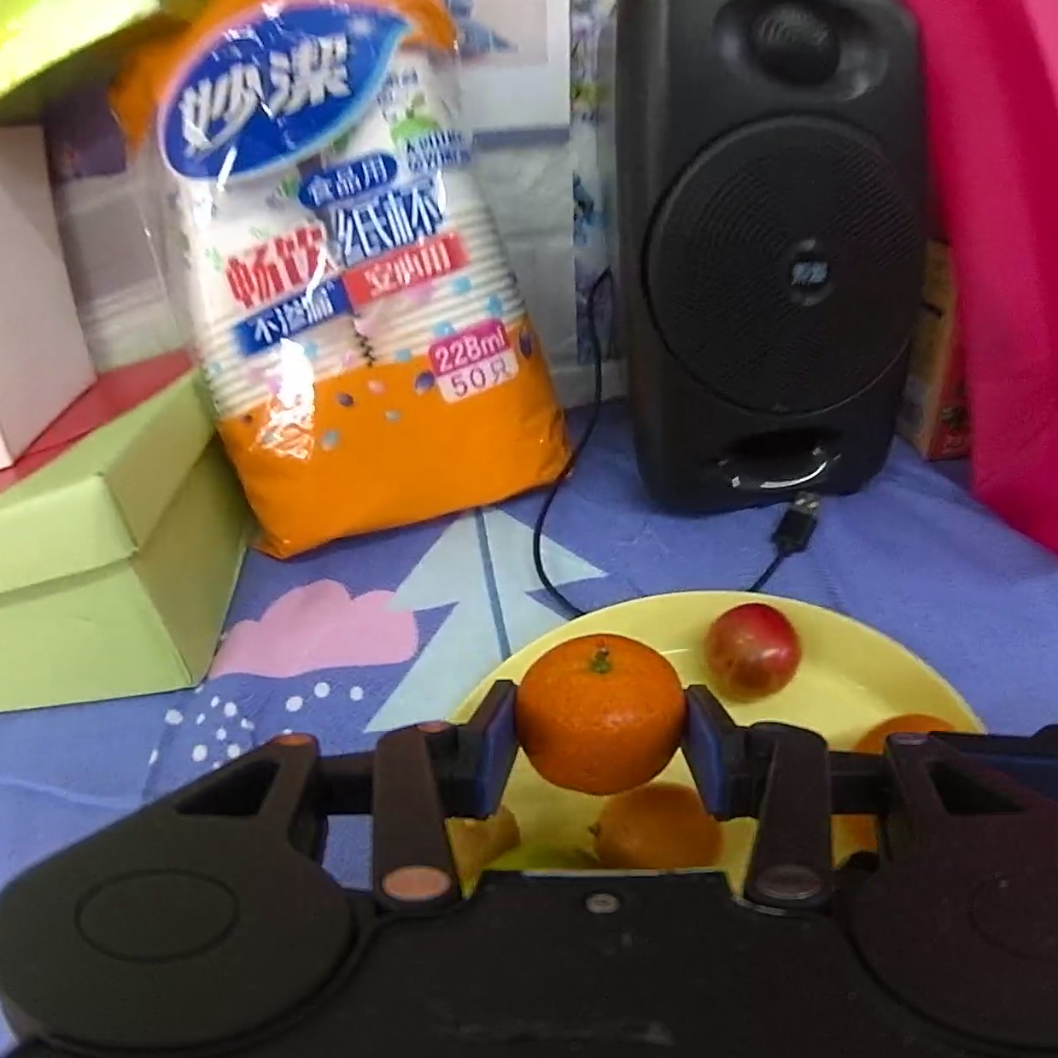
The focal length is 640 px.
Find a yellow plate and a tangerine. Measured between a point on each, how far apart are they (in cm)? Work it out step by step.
Yellow plate: pixel (858, 679), depth ≈ 20.0 cm
Tangerine: pixel (602, 702), depth ≈ 13.1 cm
Offset in the image plane ≈ 8.8 cm
Depth offset = 20.0 − 13.1 = 6.9 cm
Distance = √(offset in the image plane² + depth offset²) = √(8.8² + 6.9²) = 11.2 cm
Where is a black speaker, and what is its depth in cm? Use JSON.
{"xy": [763, 139], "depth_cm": 17.8}
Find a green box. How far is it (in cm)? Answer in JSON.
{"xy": [90, 582], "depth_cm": 16.4}
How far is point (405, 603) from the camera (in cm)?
23.9
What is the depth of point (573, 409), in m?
0.353
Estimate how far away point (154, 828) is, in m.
0.058
